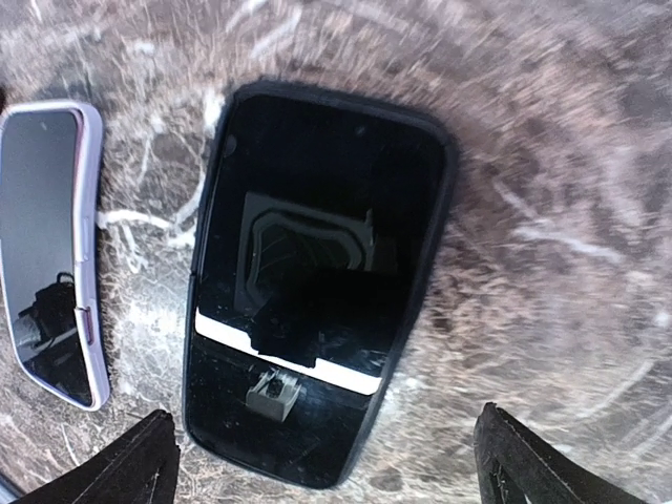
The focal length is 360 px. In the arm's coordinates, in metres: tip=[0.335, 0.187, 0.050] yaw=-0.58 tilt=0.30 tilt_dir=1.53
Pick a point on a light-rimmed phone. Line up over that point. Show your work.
Light-rimmed phone: pixel (49, 139)
Where the gripper would land: (340, 384)
Error right in the image ~ -0.124 m
Error up in the image ~ 0.094 m
Image right, in the arm's axes = (cos(yaw), sin(yaw)) = (cos(-0.58), sin(-0.58)) = (0.836, -0.548)
Image up, in the arm's axes = (-sin(yaw), cos(yaw)) = (0.548, 0.836)
Move = error right * image right + error up * image up = -0.124 * (0.836, -0.548) + 0.094 * (0.548, 0.836) = (-0.052, 0.147) m
Target = tip + move = (0.335, 0.187) + (-0.052, 0.147) = (0.283, 0.334) m
Distance to move = sqrt((-0.052)**2 + 0.147**2) = 0.156 m
Lined up before the move (within 0.02 m)? 0.156 >= 0.02, so no
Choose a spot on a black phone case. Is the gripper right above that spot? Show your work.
Black phone case: pixel (423, 121)
Where the gripper would land: (340, 384)
Error right in the image ~ 0.026 m
Error up in the image ~ 0.089 m
Image right, in the arm's axes = (cos(yaw), sin(yaw)) = (cos(-0.58), sin(-0.58)) = (0.836, -0.548)
Image up, in the arm's axes = (-sin(yaw), cos(yaw)) = (0.548, 0.836)
Move = error right * image right + error up * image up = 0.026 * (0.836, -0.548) + 0.089 * (0.548, 0.836) = (0.071, 0.060) m
Target = tip + move = (0.335, 0.187) + (0.071, 0.060) = (0.406, 0.247) m
Distance to move = sqrt(0.071**2 + 0.060**2) = 0.093 m
Lined up (within 0.02 m)? 0.093 >= 0.02, so no
